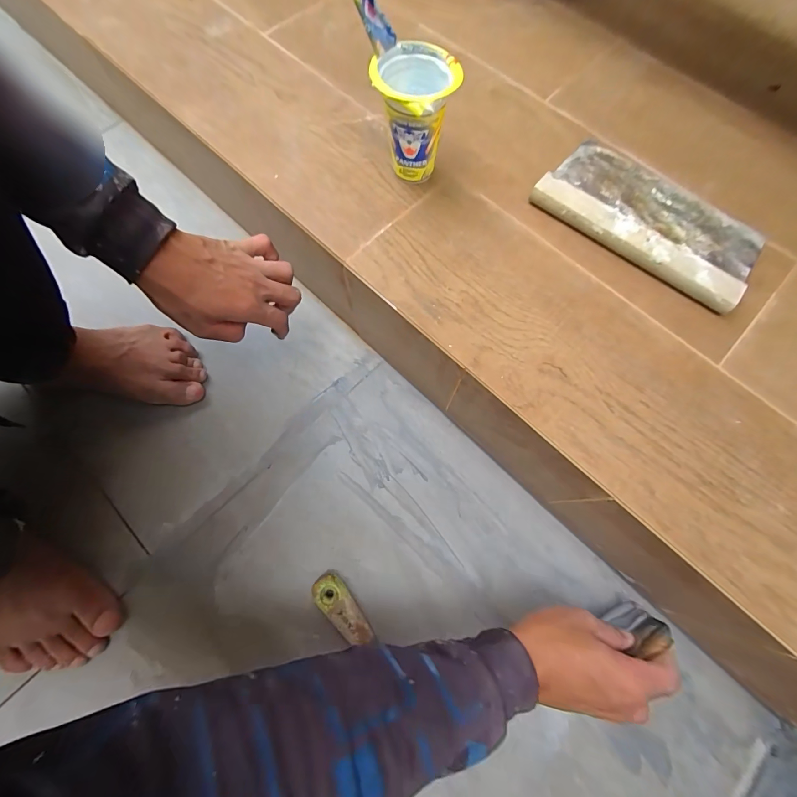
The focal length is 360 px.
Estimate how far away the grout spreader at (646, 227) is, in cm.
34.0
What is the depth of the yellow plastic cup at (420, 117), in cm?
31.9
